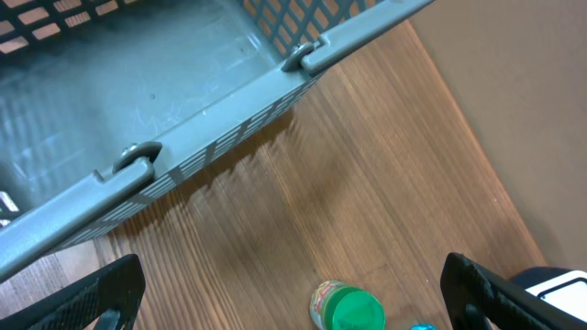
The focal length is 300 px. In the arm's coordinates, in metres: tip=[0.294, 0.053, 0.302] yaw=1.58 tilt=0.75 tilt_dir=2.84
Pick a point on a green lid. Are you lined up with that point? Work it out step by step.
Green lid: pixel (359, 314)
Going straight down, the gripper lands at: (226, 247)
Gap right in the image ≈ 0.146 m
Gap up in the image ≈ -0.071 m
Image right, in the arm's axes = (cos(yaw), sin(yaw)) = (cos(1.58), sin(1.58)) = (-0.009, 1.000)
Image up, in the arm's axes = (-sin(yaw), cos(yaw)) = (-1.000, -0.009)
Move = gap right × image right + gap up × image up = 0.146 × (-0.009, 1.000) + (-0.071) × (-1.000, -0.009) = (0.070, 0.147) m
Goal = tip + move = (0.294, 0.053) + (0.070, 0.147) = (0.364, 0.200) m
Length of the move = √(0.070² + 0.147²) = 0.163 m
Lined up (within 0.02 m)? 0.163 ≥ 0.02, so no
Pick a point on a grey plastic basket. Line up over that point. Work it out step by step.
Grey plastic basket: pixel (166, 74)
Going straight down, the gripper lands at: (226, 247)
Gap right in the image ≈ -0.094 m
Gap up in the image ≈ 0.221 m
Image right, in the arm's axes = (cos(yaw), sin(yaw)) = (cos(1.58), sin(1.58)) = (-0.009, 1.000)
Image up, in the arm's axes = (-sin(yaw), cos(yaw)) = (-1.000, -0.009)
Move = gap right × image right + gap up × image up = -0.094 × (-0.009, 1.000) + 0.221 × (-1.000, -0.009) = (-0.220, -0.096) m
Goal = tip + move = (0.294, 0.053) + (-0.220, -0.096) = (0.074, -0.043) m
Length of the move = √((-0.220)² + (-0.096)²) = 0.240 m
Lined up already (within 0.02 m)? 0.240 ≥ 0.02, so no
